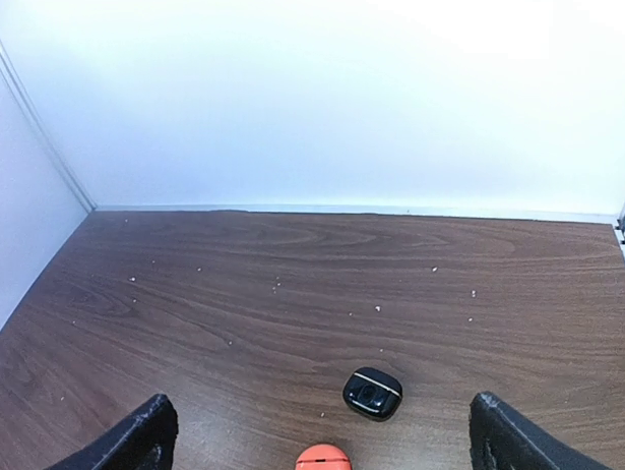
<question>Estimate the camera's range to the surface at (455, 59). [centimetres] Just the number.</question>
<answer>33.9</answer>
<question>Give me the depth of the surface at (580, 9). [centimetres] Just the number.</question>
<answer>23.8</answer>
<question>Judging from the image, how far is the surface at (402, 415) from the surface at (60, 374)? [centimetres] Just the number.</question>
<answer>50.4</answer>
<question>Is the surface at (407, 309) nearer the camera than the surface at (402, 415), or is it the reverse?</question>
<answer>surface at (402, 415)</answer>
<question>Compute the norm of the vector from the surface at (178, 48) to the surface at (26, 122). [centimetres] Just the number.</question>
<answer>54.7</answer>
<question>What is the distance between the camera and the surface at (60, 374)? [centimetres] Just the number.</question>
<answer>41.5</answer>
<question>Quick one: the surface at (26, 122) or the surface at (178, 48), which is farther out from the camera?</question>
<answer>surface at (26, 122)</answer>
